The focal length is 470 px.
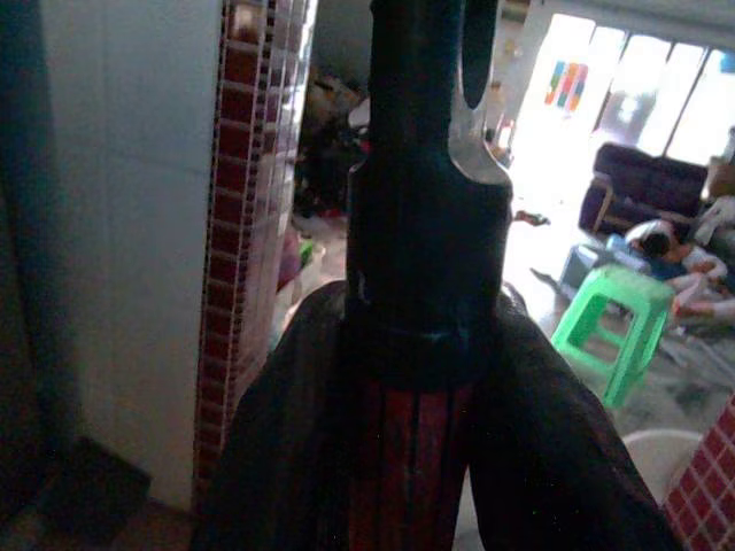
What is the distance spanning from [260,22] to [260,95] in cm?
8.7

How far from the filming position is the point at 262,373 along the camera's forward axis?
0.224ft

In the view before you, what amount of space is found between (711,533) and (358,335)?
3.298 ft

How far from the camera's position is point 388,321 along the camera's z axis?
65mm

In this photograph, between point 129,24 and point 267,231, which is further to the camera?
point 267,231

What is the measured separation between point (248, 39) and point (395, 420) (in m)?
0.622

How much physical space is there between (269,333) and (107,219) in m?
0.346

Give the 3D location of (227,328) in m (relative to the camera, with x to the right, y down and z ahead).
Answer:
(-0.228, 0.088, 0.759)

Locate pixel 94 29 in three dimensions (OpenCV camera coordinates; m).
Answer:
(-0.373, -0.336, 0.636)

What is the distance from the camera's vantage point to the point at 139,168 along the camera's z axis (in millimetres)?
695

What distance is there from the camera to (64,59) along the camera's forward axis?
2.184 ft

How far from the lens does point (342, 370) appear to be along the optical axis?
0.069 meters

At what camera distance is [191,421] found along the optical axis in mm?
850

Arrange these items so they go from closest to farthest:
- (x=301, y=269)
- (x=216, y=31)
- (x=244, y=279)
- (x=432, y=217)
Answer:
(x=432, y=217) < (x=216, y=31) < (x=244, y=279) < (x=301, y=269)

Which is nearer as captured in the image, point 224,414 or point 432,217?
point 432,217

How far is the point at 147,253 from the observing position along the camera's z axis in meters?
0.746

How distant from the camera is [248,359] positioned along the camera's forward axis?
2.720 ft

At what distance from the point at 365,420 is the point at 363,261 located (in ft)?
0.085

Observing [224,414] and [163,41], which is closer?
[163,41]

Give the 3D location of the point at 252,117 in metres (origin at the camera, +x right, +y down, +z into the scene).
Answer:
(-0.156, -0.210, 0.625)

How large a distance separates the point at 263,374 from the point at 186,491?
1008 millimetres

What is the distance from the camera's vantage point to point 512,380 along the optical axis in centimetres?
6.6

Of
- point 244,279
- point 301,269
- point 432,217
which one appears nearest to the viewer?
point 432,217
